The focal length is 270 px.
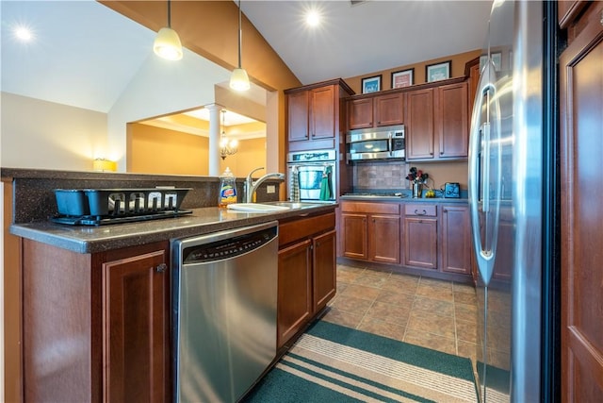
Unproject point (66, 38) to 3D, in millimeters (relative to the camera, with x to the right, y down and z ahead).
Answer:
(-3843, -2665, 4367)

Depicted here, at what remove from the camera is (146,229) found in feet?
2.95

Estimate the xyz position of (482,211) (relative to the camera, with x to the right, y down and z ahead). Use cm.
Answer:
(66, 4, 98)

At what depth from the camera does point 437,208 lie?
300 centimetres

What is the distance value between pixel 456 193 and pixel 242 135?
617cm

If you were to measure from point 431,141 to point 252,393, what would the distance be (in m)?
3.18

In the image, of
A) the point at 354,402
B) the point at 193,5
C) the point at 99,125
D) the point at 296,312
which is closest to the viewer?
the point at 354,402

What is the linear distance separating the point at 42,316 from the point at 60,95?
642 centimetres

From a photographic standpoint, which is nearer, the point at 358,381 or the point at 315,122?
the point at 358,381

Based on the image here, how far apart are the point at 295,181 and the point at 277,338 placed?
2.61 m

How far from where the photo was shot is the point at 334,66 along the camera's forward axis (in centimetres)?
391

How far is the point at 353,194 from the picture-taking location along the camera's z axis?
3.69 meters

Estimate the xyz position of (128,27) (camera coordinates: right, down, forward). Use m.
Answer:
(-2.89, -2.90, 4.47)

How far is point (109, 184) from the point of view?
126 cm

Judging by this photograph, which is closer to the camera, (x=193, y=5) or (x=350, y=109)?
(x=193, y=5)

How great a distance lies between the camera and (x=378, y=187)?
3906 millimetres

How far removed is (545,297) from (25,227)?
152cm

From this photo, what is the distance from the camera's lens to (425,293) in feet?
8.69

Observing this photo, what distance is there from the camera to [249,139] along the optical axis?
8016mm

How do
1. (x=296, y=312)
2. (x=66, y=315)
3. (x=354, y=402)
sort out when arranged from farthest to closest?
1. (x=296, y=312)
2. (x=354, y=402)
3. (x=66, y=315)

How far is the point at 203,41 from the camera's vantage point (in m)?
2.74

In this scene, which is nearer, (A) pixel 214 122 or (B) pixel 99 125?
(A) pixel 214 122

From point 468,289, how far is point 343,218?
1.56m
